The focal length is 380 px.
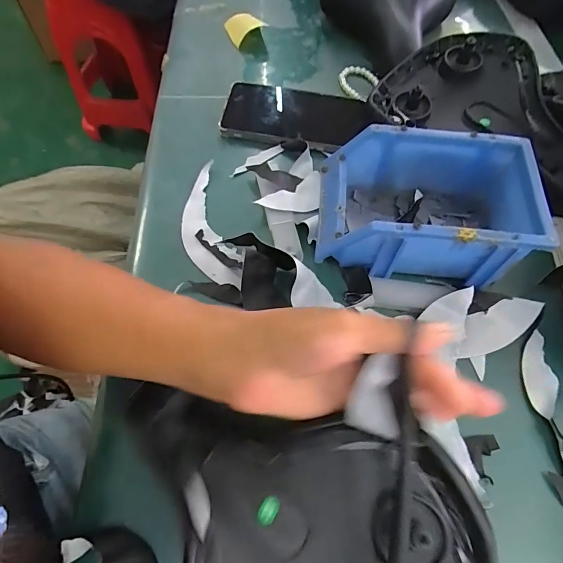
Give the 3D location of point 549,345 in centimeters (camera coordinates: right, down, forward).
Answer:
(23.1, 5.5, 33.1)

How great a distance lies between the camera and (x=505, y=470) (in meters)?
0.280

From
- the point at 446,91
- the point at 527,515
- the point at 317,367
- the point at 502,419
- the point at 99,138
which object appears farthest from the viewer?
the point at 99,138

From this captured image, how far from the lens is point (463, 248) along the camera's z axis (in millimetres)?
313

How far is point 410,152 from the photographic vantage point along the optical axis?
1.204ft

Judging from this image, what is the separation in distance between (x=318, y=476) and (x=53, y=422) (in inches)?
12.32

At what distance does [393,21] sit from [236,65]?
0.709ft

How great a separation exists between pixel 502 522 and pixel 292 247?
0.882 ft

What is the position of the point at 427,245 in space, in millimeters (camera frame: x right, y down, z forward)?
(116, -28, 308)

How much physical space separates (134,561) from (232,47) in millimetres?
586

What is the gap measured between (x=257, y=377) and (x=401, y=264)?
0.193m

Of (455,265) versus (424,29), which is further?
(424,29)

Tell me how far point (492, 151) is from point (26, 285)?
391 millimetres

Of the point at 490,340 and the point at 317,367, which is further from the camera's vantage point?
the point at 490,340

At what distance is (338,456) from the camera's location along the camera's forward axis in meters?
0.230

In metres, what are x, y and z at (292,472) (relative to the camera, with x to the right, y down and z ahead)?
(0.007, 0.115, 0.227)

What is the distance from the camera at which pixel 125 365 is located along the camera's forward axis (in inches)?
9.24

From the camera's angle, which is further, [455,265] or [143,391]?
[455,265]

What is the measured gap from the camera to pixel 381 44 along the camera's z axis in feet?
1.732

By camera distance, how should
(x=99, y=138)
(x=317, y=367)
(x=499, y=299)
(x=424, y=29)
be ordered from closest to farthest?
1. (x=317, y=367)
2. (x=499, y=299)
3. (x=424, y=29)
4. (x=99, y=138)

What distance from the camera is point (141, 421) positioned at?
0.258 metres

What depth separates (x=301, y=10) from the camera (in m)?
0.630

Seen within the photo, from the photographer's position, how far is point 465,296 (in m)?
0.328
